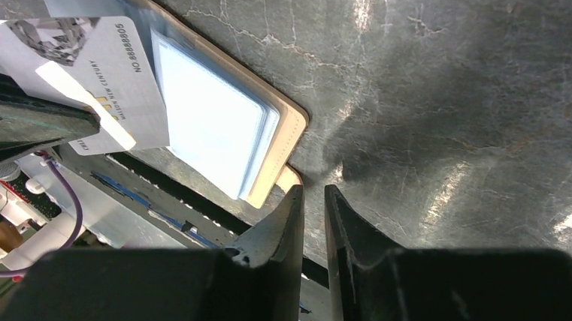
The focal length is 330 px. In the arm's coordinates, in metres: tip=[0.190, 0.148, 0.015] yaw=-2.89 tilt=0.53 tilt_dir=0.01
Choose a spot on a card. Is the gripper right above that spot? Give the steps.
Card: at (74, 60)
Spot straight below the gripper: (325, 175)
Offset right in the image ≈ -0.100 m
Offset up in the image ≈ 0.052 m
Image right, in the arm's axes = (cos(yaw), sin(yaw)) = (cos(-2.89), sin(-2.89)) = (-0.969, -0.249)
Image up, in the arm's axes = (-sin(yaw), cos(yaw)) = (0.249, -0.969)
Move = offset right × image right + offset up × image up = -0.100 × (-0.969, -0.249) + 0.052 × (0.249, -0.969) = (0.110, -0.025) m
Target = tip + move = (0.190, 0.148) + (0.110, -0.025) = (0.300, 0.123) m
Length of the move = √(0.110² + (-0.025)²) = 0.113 m
Lined up (within 0.02 m)? 0.113 ≥ 0.02, so no
